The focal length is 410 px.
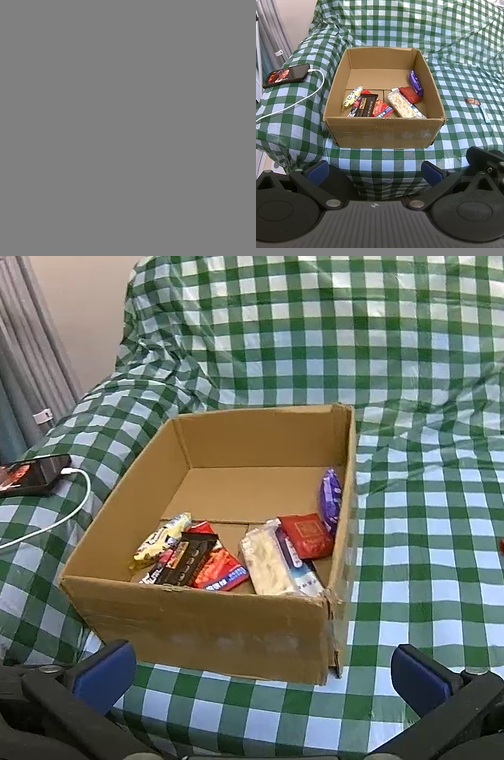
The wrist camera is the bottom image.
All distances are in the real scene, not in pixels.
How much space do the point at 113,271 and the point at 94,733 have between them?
3.697 feet

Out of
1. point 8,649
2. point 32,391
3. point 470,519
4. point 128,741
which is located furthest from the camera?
point 32,391

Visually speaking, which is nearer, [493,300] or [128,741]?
[128,741]

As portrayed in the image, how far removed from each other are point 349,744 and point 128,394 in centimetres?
65.5

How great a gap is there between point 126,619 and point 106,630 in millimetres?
48

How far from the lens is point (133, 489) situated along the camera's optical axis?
0.525m

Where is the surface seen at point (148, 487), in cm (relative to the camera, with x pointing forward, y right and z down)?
(56.1, -14.5, -3.0)

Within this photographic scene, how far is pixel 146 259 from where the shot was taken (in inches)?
29.63

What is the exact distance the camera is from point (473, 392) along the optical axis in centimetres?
65.0

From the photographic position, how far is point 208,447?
64.6 cm

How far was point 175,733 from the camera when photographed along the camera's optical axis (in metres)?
0.380

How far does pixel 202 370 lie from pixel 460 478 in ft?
1.737

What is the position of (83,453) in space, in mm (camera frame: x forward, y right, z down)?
(567, -249, -85)

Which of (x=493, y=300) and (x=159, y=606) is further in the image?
(x=493, y=300)

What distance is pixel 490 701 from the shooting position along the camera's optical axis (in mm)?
68

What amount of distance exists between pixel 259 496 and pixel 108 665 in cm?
48.9

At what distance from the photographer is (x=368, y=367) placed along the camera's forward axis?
2.348 ft

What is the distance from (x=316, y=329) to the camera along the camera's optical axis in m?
0.719

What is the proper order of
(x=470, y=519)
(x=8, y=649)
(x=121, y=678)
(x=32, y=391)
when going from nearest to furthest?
(x=121, y=678) < (x=8, y=649) < (x=470, y=519) < (x=32, y=391)

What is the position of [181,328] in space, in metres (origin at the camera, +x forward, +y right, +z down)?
(0.786, -0.146, -0.376)

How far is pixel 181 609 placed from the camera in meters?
0.353

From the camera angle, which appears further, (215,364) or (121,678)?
(215,364)

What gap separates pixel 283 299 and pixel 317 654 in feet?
2.127
